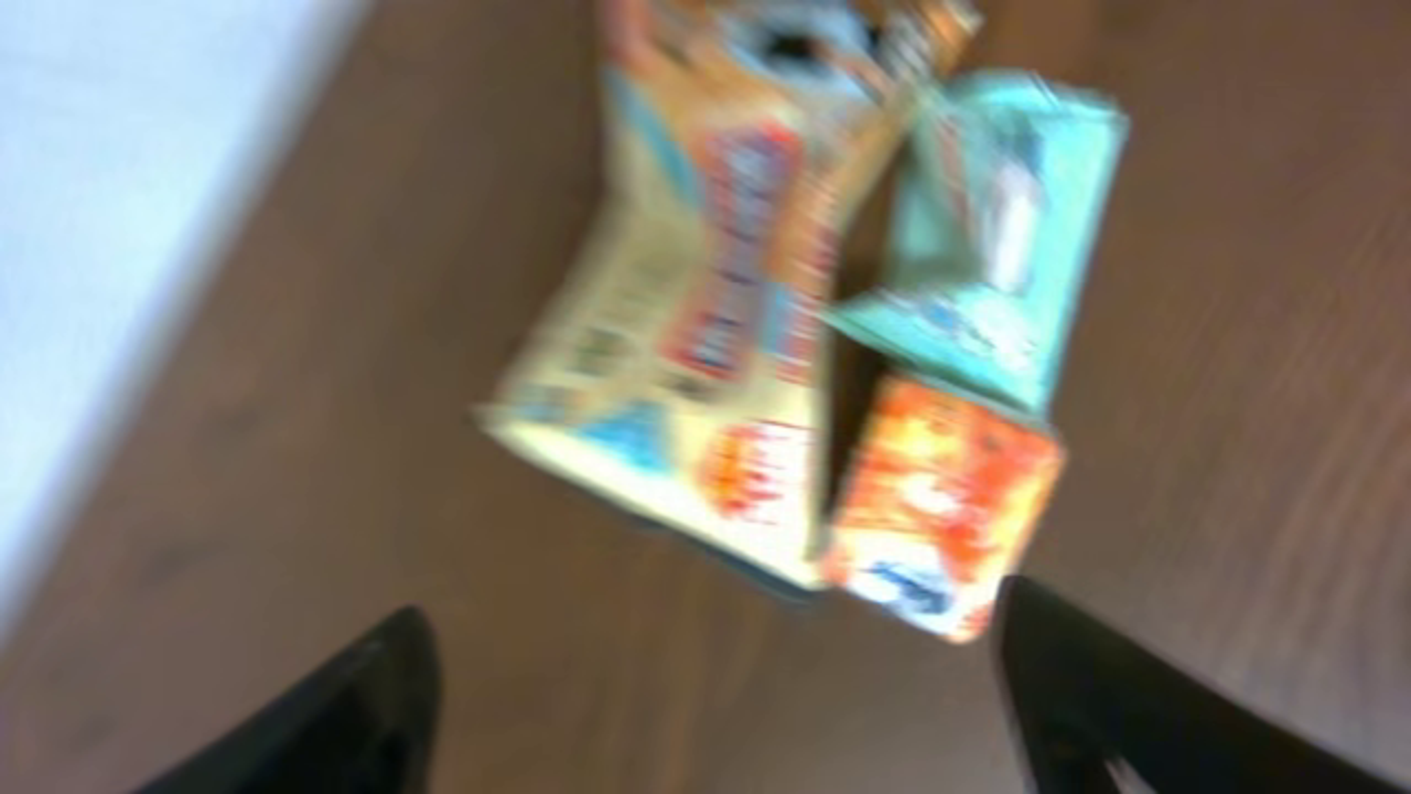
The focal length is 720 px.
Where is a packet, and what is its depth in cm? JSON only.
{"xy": [1017, 140], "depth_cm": 23.5}
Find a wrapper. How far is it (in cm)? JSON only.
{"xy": [664, 398], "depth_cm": 24.5}
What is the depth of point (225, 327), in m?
0.365
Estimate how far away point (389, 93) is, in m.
0.357
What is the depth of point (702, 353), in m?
0.245
